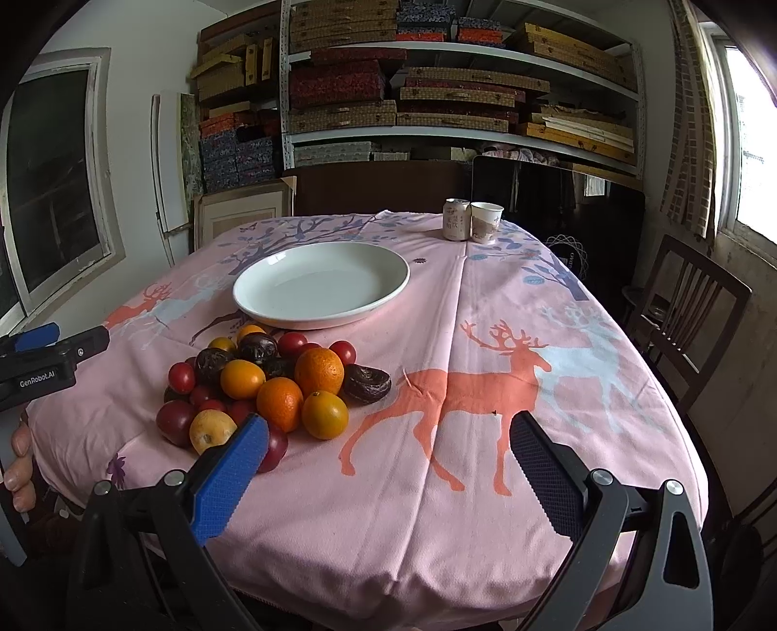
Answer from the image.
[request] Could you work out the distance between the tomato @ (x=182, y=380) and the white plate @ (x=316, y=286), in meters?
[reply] 0.262 m.
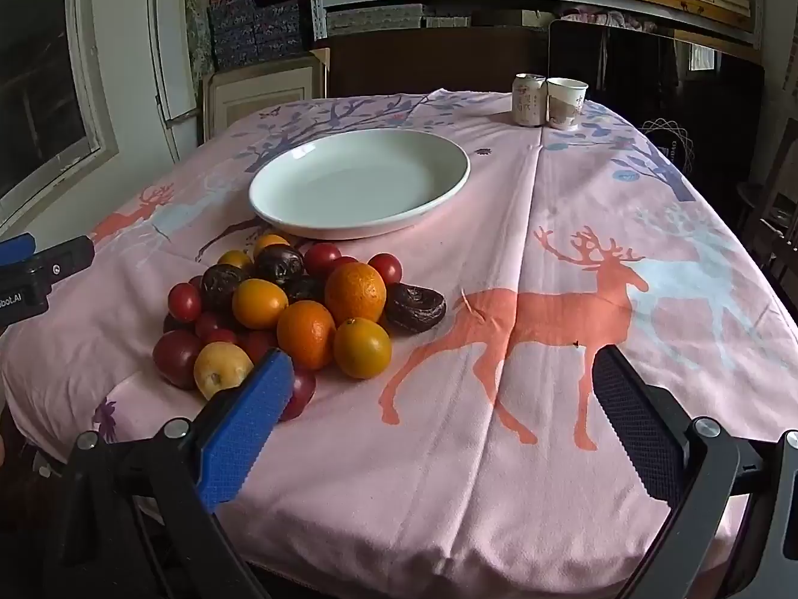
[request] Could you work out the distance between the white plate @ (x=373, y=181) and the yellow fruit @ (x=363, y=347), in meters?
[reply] 0.275 m.
